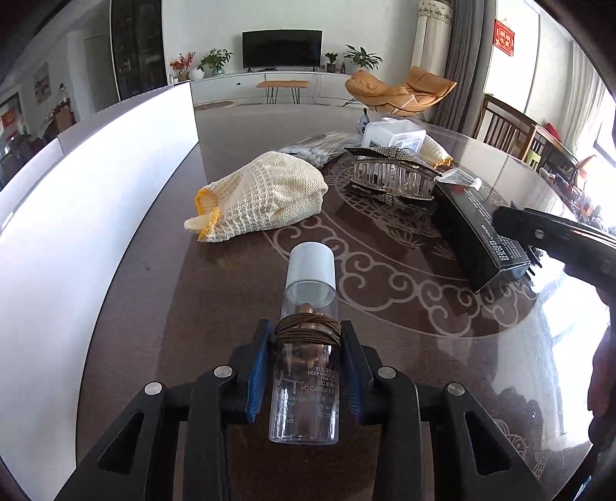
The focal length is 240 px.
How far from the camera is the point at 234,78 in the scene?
6.352 ft

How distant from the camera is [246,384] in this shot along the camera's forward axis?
0.073m

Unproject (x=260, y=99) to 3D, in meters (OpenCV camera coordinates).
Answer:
(-0.465, -1.901, 2.158)

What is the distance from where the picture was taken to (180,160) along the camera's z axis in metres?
0.252

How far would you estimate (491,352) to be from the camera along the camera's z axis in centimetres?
12.0

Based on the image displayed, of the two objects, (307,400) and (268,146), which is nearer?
(307,400)

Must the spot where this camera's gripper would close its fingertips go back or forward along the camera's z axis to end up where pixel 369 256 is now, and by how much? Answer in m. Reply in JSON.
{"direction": "forward", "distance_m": 0.037}

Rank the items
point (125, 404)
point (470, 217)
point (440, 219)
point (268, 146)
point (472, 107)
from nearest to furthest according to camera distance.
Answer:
point (125, 404) → point (470, 217) → point (440, 219) → point (268, 146) → point (472, 107)

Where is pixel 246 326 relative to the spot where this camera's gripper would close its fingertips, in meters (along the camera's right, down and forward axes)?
(-0.031, -0.001, 0.001)

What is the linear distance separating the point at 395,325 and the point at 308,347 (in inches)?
2.68

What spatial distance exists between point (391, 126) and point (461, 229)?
131mm

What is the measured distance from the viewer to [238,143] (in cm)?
29.0

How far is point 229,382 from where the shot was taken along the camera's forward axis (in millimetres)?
71

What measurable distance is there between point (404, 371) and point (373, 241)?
10.0 centimetres

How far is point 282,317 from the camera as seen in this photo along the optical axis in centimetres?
11.0

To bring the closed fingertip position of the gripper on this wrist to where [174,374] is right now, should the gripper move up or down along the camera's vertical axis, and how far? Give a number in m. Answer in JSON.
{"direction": "down", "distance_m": 0.026}

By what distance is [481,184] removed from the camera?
247 mm

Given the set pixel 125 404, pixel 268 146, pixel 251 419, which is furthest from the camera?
pixel 268 146

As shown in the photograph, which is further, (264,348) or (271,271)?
(271,271)

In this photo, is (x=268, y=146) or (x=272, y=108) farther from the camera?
(x=272, y=108)

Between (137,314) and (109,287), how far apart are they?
0.044 meters

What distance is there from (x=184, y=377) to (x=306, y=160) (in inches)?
8.31

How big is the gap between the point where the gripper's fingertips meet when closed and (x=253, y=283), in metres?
0.044

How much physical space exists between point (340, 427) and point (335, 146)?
26.5cm

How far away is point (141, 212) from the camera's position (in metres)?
0.181

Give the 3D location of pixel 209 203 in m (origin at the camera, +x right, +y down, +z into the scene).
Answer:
(-0.073, -0.051, 0.175)

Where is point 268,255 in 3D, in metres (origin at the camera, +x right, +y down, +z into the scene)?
(-0.023, -0.008, 0.165)
